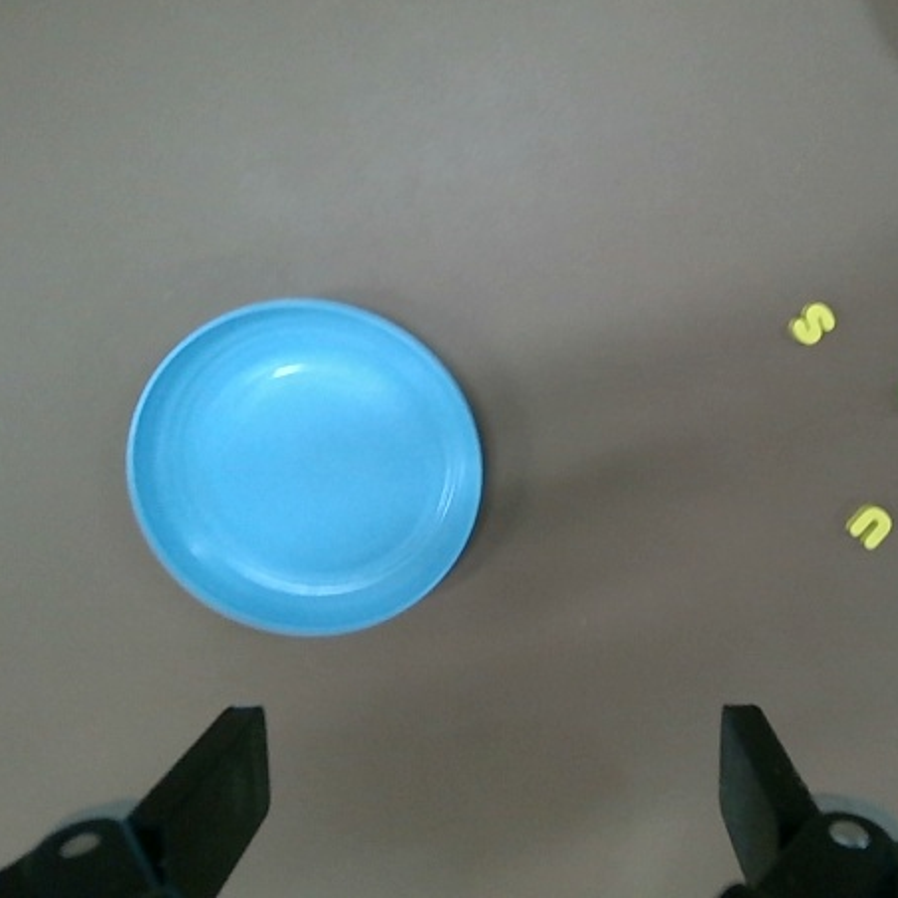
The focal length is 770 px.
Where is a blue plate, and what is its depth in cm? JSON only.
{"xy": [306, 446], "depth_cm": 45.3}
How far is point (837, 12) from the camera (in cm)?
43.5
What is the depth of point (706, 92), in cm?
43.8
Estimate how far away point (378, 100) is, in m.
0.422
